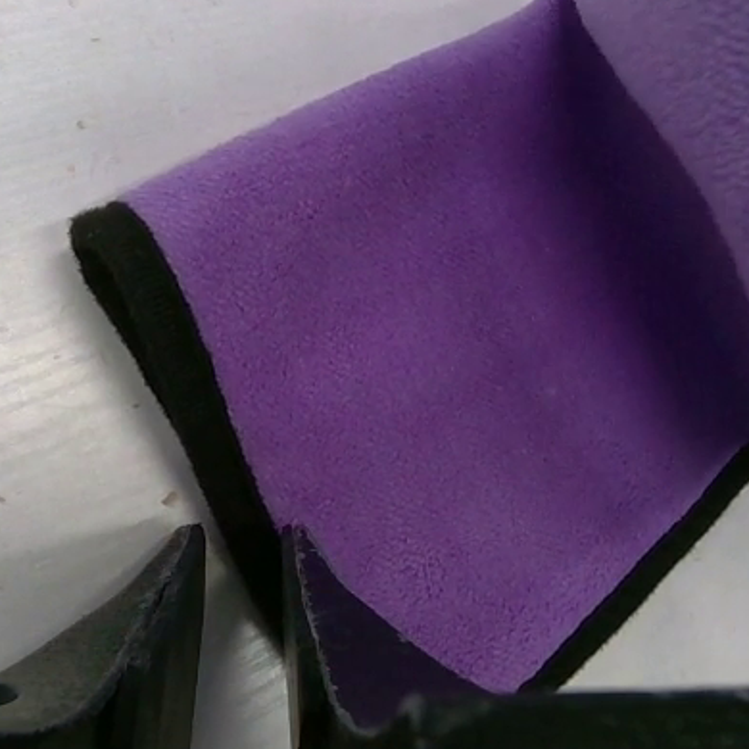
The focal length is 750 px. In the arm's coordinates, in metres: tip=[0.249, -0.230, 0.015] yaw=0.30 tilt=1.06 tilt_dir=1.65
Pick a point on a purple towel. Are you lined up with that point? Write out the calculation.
Purple towel: at (481, 321)
Where the gripper would land if lowered straight down: (231, 539)
Gap right in the image ≈ 0.058 m
Gap up in the image ≈ 0.051 m
Image right, in the arm's axes = (cos(yaw), sin(yaw)) = (cos(0.30), sin(0.30)) = (0.955, 0.296)
Image up, in the arm's axes = (-sin(yaw), cos(yaw)) = (-0.296, 0.955)
Move = gap right × image right + gap up × image up = 0.058 × (0.955, 0.296) + 0.051 × (-0.296, 0.955) = (0.040, 0.066) m
Goal = tip + move = (0.249, -0.230) + (0.040, 0.066) = (0.289, -0.164) m
Length of the move = √(0.040² + 0.066²) = 0.077 m
Lined up (within 0.02 m)? 0.077 ≥ 0.02, so no
